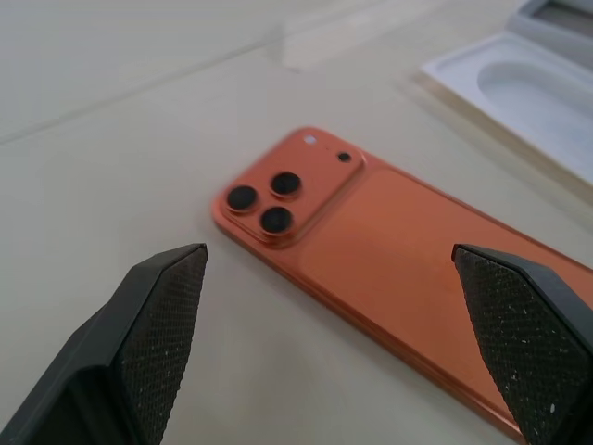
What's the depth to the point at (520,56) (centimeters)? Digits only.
24.7

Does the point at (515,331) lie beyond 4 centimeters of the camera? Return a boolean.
True

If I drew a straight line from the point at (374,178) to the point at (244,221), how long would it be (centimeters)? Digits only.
6.6

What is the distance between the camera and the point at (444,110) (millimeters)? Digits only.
222

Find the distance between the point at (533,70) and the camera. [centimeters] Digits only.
24.1

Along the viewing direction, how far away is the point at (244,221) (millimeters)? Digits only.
158

